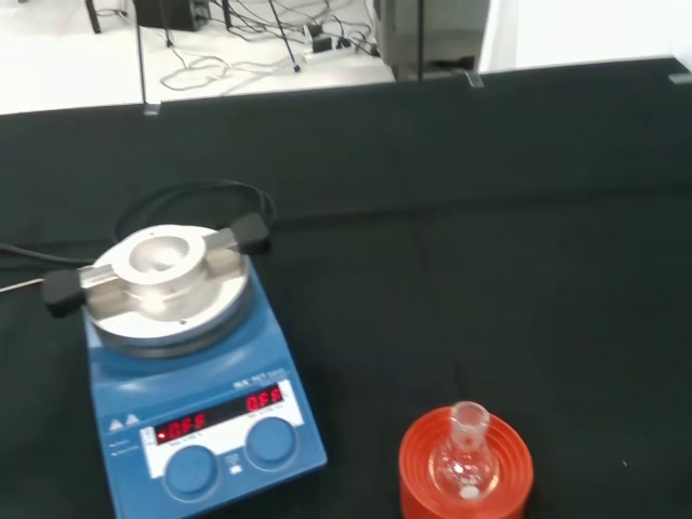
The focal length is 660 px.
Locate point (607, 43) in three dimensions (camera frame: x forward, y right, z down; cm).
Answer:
(142.9, 55.3, -46.6)

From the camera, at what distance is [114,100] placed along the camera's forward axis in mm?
2531

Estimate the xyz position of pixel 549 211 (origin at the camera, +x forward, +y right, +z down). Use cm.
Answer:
(78.1, 23.6, -5.8)

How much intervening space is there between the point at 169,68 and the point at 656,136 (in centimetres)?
229.4

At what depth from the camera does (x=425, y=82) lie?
1038 mm

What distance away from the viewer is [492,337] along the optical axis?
63.6 cm

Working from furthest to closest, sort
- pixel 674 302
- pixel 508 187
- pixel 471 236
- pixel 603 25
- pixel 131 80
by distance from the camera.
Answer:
pixel 131 80 → pixel 603 25 → pixel 508 187 → pixel 471 236 → pixel 674 302

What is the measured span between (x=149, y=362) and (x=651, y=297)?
19.14 inches

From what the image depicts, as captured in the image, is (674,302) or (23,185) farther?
(23,185)

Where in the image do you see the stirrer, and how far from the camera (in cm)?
(194, 378), 54.2 cm

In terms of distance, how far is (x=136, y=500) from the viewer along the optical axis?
48.8 centimetres

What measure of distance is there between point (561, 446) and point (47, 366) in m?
0.469

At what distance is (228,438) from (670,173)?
637 mm

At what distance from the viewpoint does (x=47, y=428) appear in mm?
576

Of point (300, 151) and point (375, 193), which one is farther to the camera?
point (300, 151)

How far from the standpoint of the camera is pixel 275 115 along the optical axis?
0.976 metres

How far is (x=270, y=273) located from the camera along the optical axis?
71.5 cm

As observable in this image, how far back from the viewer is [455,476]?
470 millimetres
